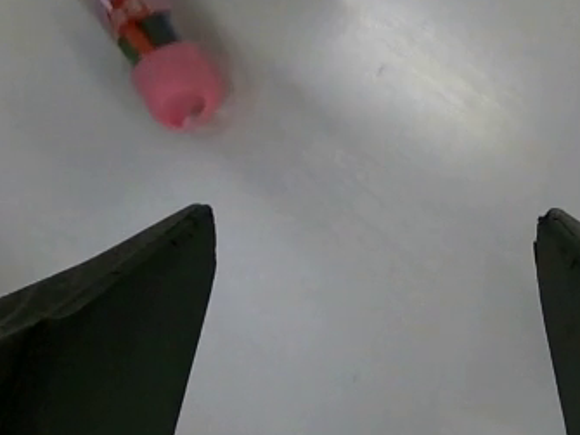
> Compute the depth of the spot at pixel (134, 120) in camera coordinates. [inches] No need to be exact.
Around 17 inches.
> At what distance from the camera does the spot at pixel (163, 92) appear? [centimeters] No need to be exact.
It's about 38 centimeters away.
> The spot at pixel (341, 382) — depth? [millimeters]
Close to 385 millimeters.
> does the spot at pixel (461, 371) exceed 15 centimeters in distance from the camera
yes
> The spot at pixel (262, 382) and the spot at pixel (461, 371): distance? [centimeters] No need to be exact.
~12 centimeters
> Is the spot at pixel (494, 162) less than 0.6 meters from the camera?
yes
